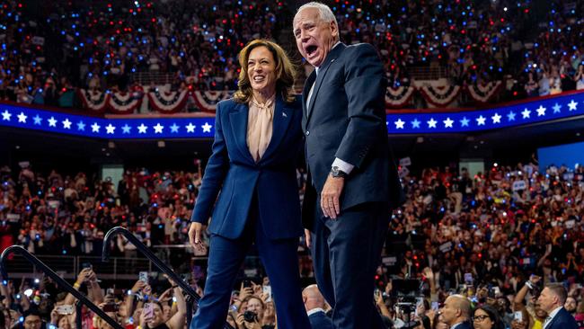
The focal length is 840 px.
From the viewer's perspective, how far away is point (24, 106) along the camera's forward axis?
2002 centimetres

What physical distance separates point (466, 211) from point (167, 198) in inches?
258

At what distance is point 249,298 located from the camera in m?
7.64

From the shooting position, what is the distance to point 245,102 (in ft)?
13.0

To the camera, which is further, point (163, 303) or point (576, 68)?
point (576, 68)

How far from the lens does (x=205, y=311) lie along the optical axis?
364 centimetres

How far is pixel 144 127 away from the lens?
71.9ft

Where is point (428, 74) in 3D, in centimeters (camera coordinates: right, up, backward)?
(370, 246, -2289)

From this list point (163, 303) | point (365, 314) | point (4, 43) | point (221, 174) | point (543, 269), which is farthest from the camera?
point (4, 43)

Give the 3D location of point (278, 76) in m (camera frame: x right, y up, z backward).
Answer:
(-0.07, 0.41, -3.94)

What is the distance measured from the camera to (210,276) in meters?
3.67

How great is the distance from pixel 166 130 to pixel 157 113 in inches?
19.7

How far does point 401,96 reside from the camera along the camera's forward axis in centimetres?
2155

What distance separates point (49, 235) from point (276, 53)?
12.8 meters

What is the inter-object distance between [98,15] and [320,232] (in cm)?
2382

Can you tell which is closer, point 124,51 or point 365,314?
point 365,314

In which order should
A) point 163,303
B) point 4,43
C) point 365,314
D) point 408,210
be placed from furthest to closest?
point 4,43 > point 408,210 > point 163,303 > point 365,314

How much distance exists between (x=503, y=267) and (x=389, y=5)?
12946 millimetres

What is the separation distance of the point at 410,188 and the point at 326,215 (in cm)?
1642

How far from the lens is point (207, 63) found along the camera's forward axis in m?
22.4

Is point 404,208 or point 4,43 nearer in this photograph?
point 404,208

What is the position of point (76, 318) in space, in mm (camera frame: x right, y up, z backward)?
(-1209, -866, -4727)

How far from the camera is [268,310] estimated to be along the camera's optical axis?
26.5 ft
